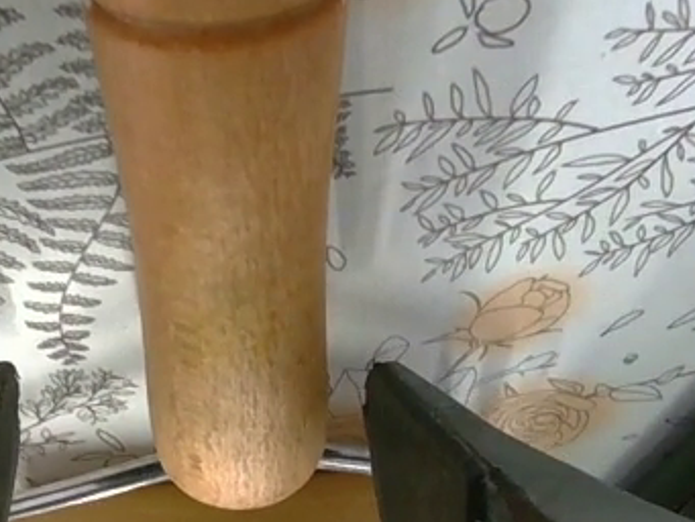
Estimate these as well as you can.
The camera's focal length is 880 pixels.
The camera sees the roller near [233, 200] at a depth of 10.8 cm.
Along the camera's viewing axis, point [137, 441] is 18.0 cm out.
Seen from the camera, the handle near [215, 139] lies at a depth of 10.2 cm.
The segment joining the roller near [233, 200] and the handle near [215, 139] has a length of 0.9 cm.
